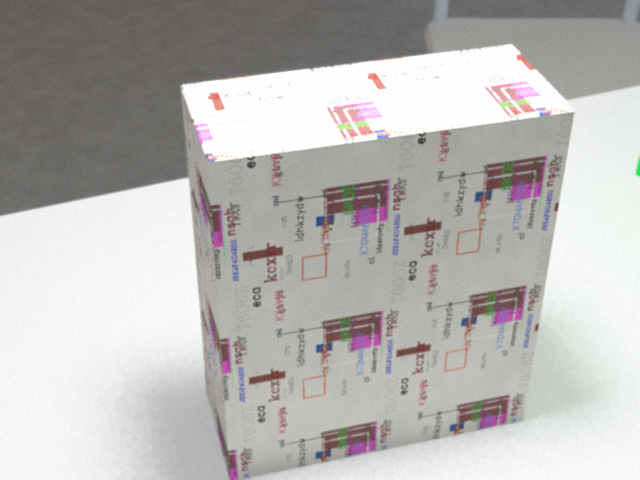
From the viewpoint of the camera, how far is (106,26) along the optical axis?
10.361 ft

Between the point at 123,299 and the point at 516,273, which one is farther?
the point at 123,299

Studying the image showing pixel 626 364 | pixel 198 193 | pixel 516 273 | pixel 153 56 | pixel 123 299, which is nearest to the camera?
pixel 198 193

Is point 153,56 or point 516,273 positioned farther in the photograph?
point 153,56

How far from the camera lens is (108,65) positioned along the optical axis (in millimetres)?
2950

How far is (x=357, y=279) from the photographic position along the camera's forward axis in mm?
461

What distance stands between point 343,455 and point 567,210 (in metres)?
0.271

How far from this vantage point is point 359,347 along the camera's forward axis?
486mm

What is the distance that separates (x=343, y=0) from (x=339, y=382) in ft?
9.661

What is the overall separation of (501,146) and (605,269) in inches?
9.63

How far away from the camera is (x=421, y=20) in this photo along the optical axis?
10.504ft

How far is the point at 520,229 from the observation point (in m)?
0.470

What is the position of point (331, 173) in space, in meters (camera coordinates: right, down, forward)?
(0.005, -0.027, 0.425)

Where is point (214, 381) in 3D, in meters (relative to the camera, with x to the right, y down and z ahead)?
(-0.052, 0.069, 0.513)

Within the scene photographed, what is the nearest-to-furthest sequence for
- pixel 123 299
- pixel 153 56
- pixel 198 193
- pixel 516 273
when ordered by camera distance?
pixel 198 193 → pixel 516 273 → pixel 123 299 → pixel 153 56

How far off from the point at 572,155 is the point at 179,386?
0.355 metres

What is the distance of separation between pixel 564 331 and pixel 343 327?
0.186 m

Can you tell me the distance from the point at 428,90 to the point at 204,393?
8.47 inches

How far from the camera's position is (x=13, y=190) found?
2435mm

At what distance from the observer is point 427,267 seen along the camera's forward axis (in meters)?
0.468

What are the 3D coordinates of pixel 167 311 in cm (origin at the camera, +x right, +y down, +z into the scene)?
(-9.0, 4.2, 62.0)

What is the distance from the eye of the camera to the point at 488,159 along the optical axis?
1.451 ft

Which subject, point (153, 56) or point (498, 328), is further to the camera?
point (153, 56)
